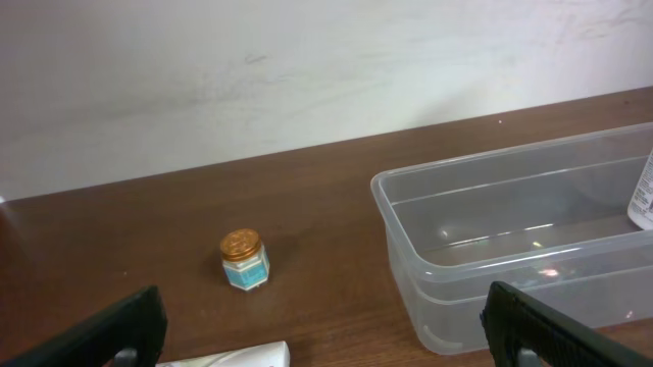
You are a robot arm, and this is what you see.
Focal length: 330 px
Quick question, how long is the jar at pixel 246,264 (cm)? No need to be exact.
6 cm
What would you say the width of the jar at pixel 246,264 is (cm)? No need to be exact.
4 cm
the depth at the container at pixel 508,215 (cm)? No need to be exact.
34 cm
